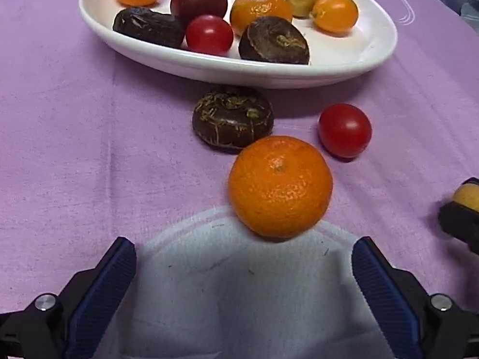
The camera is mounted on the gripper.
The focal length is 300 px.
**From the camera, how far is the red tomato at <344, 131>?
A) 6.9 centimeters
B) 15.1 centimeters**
B

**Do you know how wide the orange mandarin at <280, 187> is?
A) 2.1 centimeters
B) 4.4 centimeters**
B

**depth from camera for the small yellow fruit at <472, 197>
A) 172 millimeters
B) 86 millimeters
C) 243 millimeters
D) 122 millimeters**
D

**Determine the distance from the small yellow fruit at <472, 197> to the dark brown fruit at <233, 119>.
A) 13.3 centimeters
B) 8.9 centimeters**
A

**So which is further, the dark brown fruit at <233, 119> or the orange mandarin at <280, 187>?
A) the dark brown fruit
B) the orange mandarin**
A

